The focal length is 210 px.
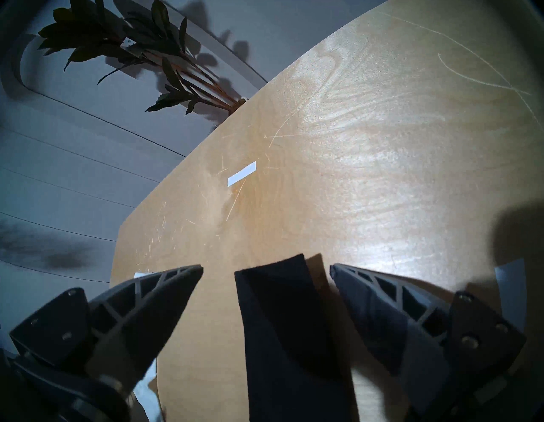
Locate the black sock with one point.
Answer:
(283, 324)

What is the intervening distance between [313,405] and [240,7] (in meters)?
1.655

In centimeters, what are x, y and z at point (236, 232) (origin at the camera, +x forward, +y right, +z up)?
(19.0, -3.0, -2.1)

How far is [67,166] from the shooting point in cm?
168.3

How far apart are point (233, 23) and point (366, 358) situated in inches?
65.58

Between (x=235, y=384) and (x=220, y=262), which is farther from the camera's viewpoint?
(x=220, y=262)

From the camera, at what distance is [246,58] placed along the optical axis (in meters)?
1.377

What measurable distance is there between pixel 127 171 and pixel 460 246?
2.687m

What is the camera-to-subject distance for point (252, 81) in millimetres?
1405

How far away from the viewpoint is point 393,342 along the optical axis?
62mm

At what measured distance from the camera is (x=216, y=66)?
1.248 metres

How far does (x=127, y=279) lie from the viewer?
430 millimetres

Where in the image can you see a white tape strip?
[242, 174]

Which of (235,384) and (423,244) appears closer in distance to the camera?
(423,244)

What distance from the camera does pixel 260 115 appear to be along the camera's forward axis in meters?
0.213

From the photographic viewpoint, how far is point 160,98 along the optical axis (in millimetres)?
1296

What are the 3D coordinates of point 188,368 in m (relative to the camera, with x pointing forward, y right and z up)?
(0.191, -0.084, -0.165)

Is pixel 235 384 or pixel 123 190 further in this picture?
pixel 123 190

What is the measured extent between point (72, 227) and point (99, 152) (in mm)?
782
